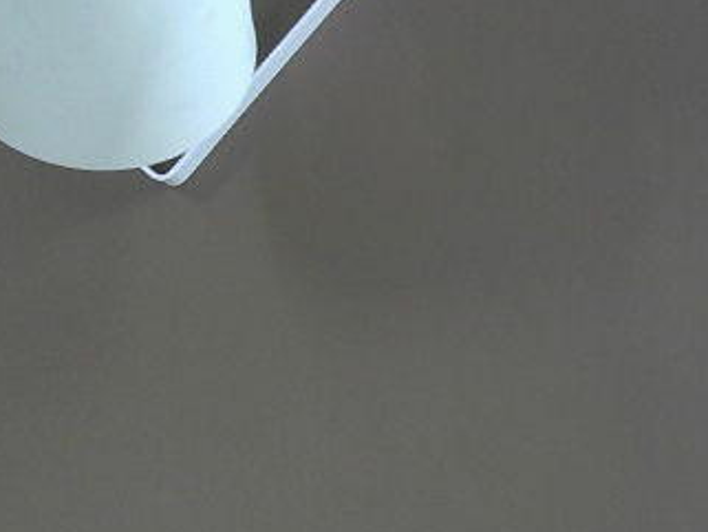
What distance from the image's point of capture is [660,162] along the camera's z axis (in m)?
0.327

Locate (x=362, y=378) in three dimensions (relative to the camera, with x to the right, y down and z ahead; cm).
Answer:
(0.3, 3.7, 33.3)

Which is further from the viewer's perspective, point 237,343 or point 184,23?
point 237,343

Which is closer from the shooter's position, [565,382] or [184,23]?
[184,23]

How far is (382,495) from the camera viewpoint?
32.9 cm

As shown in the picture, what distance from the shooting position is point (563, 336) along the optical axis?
1.071 feet

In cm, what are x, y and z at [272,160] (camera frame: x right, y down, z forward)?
(-2.6, -3.4, 34.1)

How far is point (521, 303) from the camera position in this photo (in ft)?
1.078

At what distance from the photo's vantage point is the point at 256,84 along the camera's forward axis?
0.344m

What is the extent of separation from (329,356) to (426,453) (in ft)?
0.146

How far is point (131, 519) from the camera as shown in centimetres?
33.8

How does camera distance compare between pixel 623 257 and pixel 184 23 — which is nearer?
pixel 184 23

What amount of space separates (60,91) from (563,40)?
0.162 metres

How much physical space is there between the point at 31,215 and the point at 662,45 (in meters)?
0.213

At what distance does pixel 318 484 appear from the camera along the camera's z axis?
332 millimetres

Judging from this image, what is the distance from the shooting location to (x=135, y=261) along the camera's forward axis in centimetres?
34.4

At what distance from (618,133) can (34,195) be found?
193mm

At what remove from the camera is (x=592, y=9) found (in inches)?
13.11

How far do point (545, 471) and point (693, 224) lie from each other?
9.2 centimetres

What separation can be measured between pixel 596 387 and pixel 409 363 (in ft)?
0.200

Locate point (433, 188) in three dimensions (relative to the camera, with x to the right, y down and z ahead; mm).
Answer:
(26, -25, 335)
